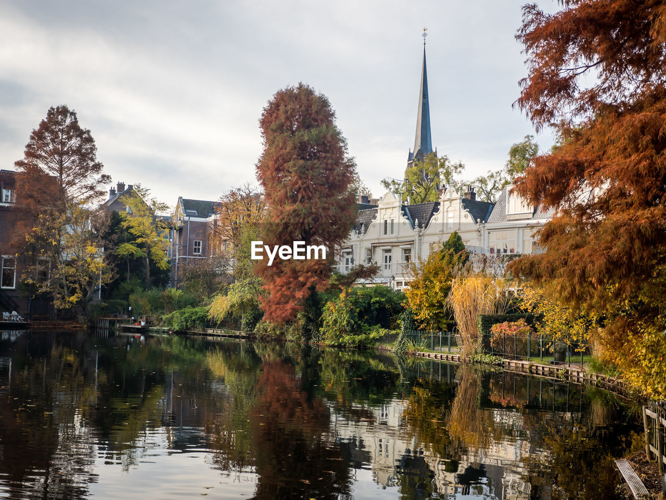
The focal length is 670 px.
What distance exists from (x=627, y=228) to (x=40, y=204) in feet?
166

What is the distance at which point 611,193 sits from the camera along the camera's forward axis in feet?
35.4

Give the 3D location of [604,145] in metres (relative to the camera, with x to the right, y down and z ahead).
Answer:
(4.49, -1.73, 11.00)

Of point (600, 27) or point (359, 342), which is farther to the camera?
point (359, 342)

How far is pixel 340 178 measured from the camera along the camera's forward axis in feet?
138

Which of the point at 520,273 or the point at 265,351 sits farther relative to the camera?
the point at 265,351

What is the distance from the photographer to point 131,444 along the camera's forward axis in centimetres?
1143

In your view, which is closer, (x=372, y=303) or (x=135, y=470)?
(x=135, y=470)

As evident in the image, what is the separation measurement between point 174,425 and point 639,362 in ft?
28.9

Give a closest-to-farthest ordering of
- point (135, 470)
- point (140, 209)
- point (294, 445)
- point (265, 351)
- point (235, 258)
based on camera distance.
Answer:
point (135, 470) < point (294, 445) < point (265, 351) < point (235, 258) < point (140, 209)

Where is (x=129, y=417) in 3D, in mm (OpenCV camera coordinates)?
(-4233, 3487, 13852)

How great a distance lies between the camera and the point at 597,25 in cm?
1099

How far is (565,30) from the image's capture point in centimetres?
1113

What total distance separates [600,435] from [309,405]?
6.63m

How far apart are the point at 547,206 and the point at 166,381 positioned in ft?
43.4

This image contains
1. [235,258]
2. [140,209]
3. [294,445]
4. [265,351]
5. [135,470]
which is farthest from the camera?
[140,209]

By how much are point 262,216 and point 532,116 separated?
135 feet

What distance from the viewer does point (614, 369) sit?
2047 cm

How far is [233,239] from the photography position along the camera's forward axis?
2084 inches

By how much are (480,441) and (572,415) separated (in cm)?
424

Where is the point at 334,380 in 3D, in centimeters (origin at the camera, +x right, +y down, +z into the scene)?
(6, 431, 2194)

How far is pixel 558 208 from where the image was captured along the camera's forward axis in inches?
470

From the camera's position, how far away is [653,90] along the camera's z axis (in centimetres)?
1105
